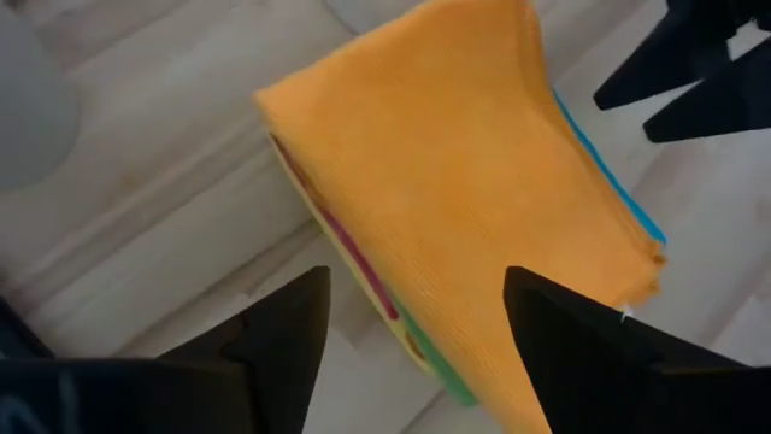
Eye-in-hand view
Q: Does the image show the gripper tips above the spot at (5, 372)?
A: Yes
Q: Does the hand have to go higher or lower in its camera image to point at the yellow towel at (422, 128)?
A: Up
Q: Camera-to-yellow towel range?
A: 18.3cm
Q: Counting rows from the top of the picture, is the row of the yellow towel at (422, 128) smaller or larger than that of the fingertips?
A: Smaller
